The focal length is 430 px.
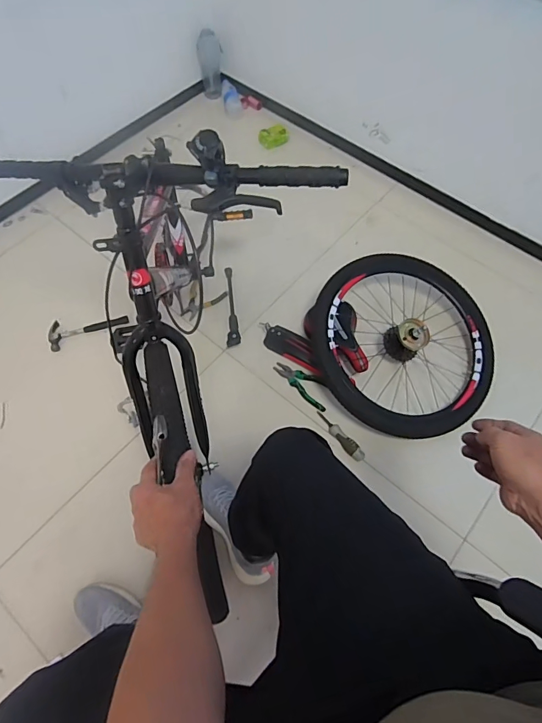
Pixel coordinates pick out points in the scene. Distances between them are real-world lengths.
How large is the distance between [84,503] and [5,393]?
16.27 inches

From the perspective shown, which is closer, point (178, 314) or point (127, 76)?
point (178, 314)

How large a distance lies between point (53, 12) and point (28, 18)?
0.271 feet

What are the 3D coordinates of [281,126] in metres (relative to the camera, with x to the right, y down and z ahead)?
(0.040, -0.928, 1.716)

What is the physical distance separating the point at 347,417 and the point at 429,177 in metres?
0.984

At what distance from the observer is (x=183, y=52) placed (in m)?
1.663

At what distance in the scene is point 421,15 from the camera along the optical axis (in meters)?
1.266

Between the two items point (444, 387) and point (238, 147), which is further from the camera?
point (238, 147)

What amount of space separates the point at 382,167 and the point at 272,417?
1.085 m

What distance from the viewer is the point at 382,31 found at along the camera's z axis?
1.357m

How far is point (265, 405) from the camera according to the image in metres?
1.226

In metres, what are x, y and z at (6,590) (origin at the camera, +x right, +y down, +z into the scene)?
(-0.593, 0.513, 0.976)

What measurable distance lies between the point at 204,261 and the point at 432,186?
945 millimetres

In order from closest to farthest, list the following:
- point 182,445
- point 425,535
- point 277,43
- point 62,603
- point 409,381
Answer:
point 182,445
point 62,603
point 425,535
point 409,381
point 277,43

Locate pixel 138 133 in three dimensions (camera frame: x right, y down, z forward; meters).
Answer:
(-0.531, -0.914, 1.745)

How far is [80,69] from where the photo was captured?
1.538m

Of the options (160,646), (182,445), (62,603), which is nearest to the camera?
(160,646)

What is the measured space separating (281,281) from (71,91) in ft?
3.416

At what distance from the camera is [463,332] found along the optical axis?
1.294m

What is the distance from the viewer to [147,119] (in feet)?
5.704

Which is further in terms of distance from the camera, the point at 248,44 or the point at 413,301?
the point at 248,44

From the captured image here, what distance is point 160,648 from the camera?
385 millimetres

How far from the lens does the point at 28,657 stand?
0.917 m
